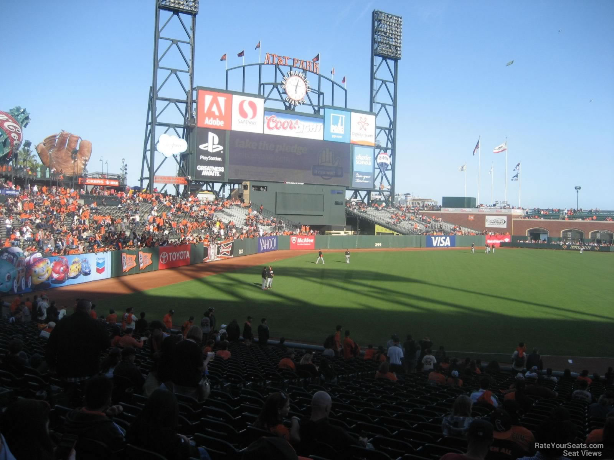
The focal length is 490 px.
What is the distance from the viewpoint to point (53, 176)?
49.8 m

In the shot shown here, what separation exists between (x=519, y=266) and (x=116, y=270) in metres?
30.8

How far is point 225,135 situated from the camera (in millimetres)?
50250

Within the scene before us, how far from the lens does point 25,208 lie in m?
28.8

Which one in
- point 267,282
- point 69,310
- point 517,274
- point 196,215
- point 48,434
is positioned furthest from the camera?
point 196,215

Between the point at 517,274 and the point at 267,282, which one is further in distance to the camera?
the point at 517,274

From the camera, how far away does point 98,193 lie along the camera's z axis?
142ft

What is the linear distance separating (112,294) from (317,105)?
39.7m

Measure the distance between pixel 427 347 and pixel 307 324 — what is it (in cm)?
599

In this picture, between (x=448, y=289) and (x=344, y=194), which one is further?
(x=344, y=194)

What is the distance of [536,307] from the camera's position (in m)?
22.6

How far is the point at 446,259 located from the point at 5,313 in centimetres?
3576

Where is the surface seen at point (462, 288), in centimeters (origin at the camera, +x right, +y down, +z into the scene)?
(880, 333, 2766)

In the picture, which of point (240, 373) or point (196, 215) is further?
point (196, 215)

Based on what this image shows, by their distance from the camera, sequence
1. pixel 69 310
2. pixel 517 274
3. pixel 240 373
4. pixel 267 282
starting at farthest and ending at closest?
pixel 517 274 > pixel 267 282 > pixel 69 310 > pixel 240 373

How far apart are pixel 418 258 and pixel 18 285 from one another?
111 ft

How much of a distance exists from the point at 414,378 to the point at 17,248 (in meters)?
18.7

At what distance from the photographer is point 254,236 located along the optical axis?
155ft

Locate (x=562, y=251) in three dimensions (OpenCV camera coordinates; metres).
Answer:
(32.98, 2.75, 63.19)

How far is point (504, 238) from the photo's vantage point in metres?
71.7

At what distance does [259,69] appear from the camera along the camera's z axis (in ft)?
182

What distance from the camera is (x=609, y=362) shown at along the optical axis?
48.3ft

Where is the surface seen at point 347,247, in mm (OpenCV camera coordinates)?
(4678, 1999, 56000)
